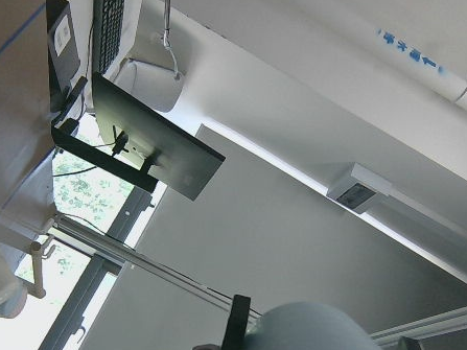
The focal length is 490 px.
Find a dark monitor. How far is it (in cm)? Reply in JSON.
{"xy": [161, 149], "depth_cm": 112.5}
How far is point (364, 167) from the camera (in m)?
2.627
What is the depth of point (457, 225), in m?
2.726
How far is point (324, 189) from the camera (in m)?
2.962
